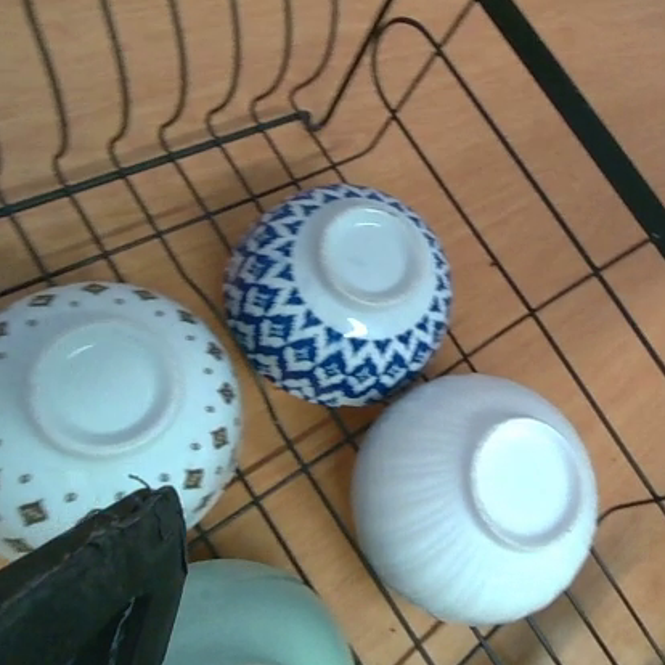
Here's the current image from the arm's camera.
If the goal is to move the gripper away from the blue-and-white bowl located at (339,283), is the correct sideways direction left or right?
Right
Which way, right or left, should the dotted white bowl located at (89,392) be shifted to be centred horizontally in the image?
Right
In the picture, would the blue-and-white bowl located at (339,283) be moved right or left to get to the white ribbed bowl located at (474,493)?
Right
